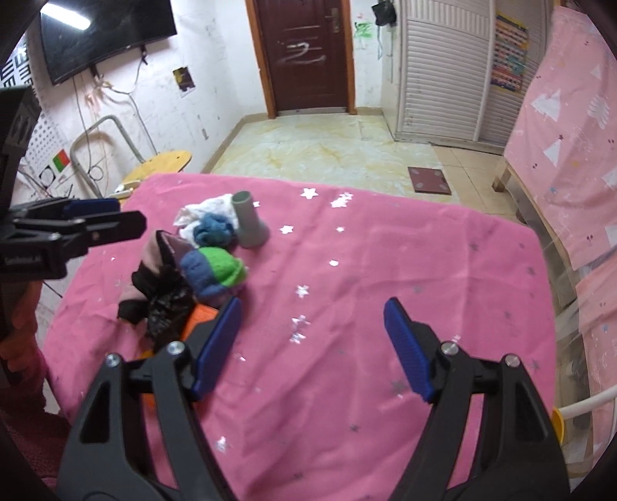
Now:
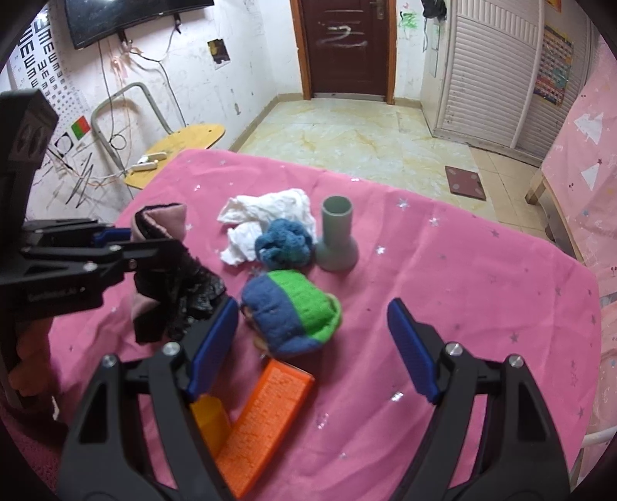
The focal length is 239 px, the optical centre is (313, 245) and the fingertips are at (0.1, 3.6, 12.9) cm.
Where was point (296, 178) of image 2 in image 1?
[229, 187]
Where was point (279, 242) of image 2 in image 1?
[207, 228]
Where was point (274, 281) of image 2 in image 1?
[200, 251]
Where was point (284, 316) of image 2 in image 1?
[203, 270]
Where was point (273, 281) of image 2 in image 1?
[199, 252]
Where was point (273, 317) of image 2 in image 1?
[196, 272]
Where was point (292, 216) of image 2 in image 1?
[221, 212]
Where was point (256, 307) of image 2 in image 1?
[186, 267]
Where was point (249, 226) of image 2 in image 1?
[193, 224]
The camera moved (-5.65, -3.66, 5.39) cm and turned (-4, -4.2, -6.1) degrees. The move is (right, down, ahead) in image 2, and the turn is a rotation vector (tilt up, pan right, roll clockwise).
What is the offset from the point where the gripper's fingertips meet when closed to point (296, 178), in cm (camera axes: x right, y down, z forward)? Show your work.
Same point in image 1: (229, 187)
Lens distortion: too large to triangulate
Estimated depth ~ 22.5 cm
Right of the camera = (x - centre x) * depth / focal length = (296 - 313) * 22.5 / 239 = -1.6 cm
Down from the camera = (y - centre y) * depth / focal length = (178 - 245) * 22.5 / 239 = -6.3 cm
From the fingertips = (right, down, depth) - fingertips = (-1.6, -6.3, 22.5) - (0.1, 3.6, 12.9) = (-1.7, -9.9, 9.6) cm
Is that point where the fingertips would close? no
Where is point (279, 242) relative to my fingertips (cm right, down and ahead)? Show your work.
Same point in image 1: (207, 228)
Lens distortion: too large to triangulate
Estimated depth ~ 15.0 cm
Right of the camera = (x - centre x) * depth / focal length = (279 - 313) * 15.0 / 239 = -2.1 cm
Down from the camera = (y - centre y) * depth / focal length = (242 - 245) * 15.0 / 239 = -0.2 cm
From the fingertips = (right, down, depth) - fingertips = (-2.1, -0.2, 15.0) - (0.1, 3.6, 12.9) = (-2.2, -3.8, 2.1) cm
Is that point where the fingertips would close? no
